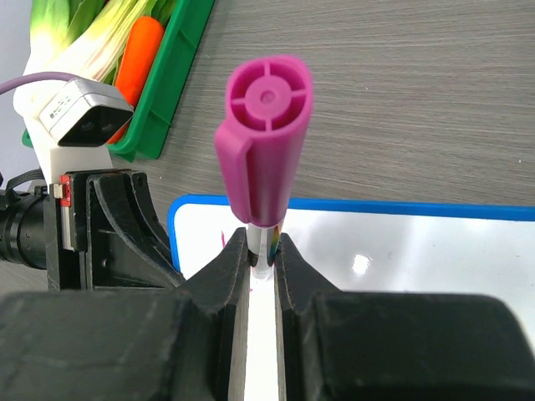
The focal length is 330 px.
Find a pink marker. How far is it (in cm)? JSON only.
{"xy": [259, 139], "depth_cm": 4.9}
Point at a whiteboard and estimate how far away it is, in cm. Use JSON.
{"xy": [370, 250], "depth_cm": 16.5}
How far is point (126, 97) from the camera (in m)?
0.390
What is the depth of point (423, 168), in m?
0.290
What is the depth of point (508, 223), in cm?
13.7
